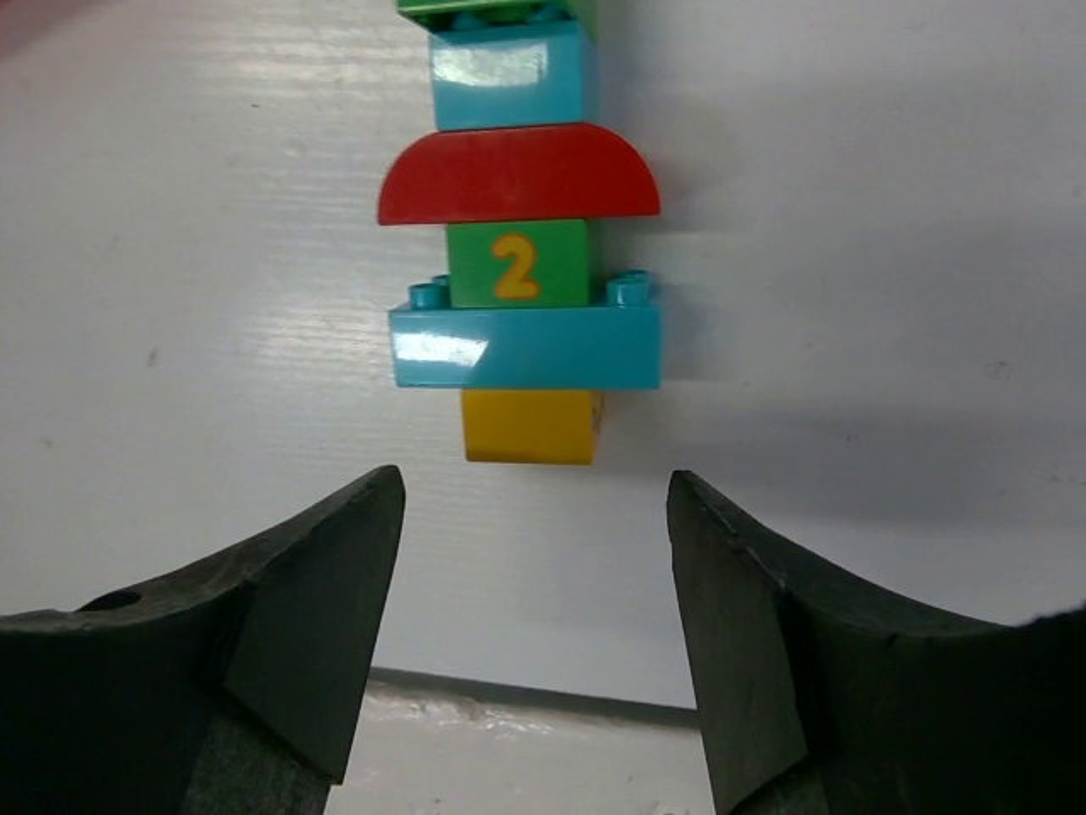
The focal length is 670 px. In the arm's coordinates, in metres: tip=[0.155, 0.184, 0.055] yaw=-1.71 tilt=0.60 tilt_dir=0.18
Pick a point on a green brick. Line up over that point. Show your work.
Green brick: at (518, 264)
Going straight down, the gripper lands at: (546, 465)
Gap right in the picture ~ -0.006 m
Gap up in the picture ~ 0.048 m
Picture right, in the arm's axes = (cos(yaw), sin(yaw)) = (cos(-1.71), sin(-1.71)) = (-0.139, -0.990)
Picture up, in the arm's axes = (-sin(yaw), cos(yaw)) = (0.990, -0.139)
Move = gap right * picture right + gap up * picture up = -0.006 * (-0.139, -0.990) + 0.048 * (0.990, -0.139) = (0.048, -0.001) m
Goal = tip + move = (0.155, 0.184) + (0.048, -0.001) = (0.203, 0.183) m
Distance to move = sqrt(0.048**2 + (-0.001)**2) = 0.048 m
Lined up before moving (within 0.02 m)? 0.048 >= 0.02, so no
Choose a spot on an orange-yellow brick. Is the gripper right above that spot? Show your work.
Orange-yellow brick: at (511, 425)
Going straight down, the gripper lands at: (546, 465)
Gap right in the picture ~ -0.008 m
Gap up in the picture ~ 0.010 m
Picture right, in the arm's axes = (cos(yaw), sin(yaw)) = (cos(-1.71), sin(-1.71)) = (-0.139, -0.990)
Picture up, in the arm's axes = (-sin(yaw), cos(yaw)) = (0.990, -0.139)
Move = gap right * picture right + gap up * picture up = -0.008 * (-0.139, -0.990) + 0.010 * (0.990, -0.139) = (0.011, 0.007) m
Goal = tip + move = (0.155, 0.184) + (0.011, 0.007) = (0.166, 0.191) m
Distance to move = sqrt(0.011**2 + 0.007**2) = 0.013 m
Lined up (within 0.02 m)? 0.013 < 0.02, so yes
